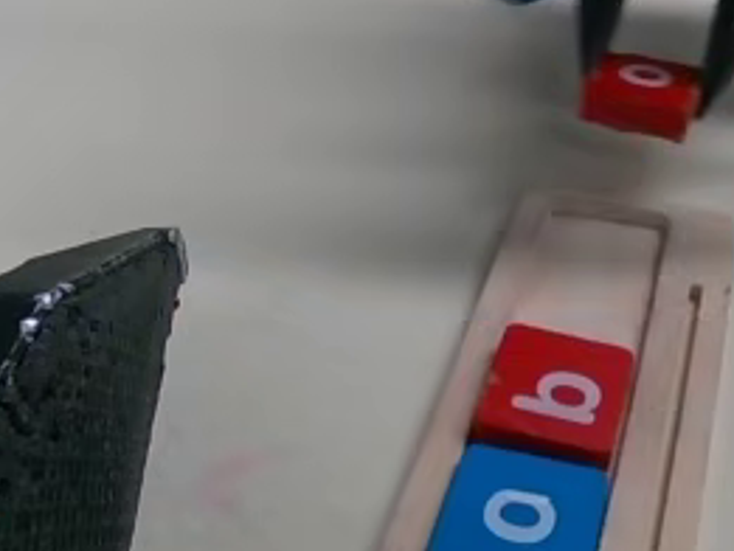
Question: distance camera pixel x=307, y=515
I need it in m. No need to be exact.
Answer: 0.25

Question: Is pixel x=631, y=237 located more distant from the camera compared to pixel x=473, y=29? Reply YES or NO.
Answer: NO.

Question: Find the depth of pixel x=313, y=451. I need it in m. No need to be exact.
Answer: 0.26

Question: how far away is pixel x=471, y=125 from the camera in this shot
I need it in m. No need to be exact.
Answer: 0.35

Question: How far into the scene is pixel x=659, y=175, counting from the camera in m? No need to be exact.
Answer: 0.33

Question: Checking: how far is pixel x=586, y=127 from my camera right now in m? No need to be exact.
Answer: 0.35

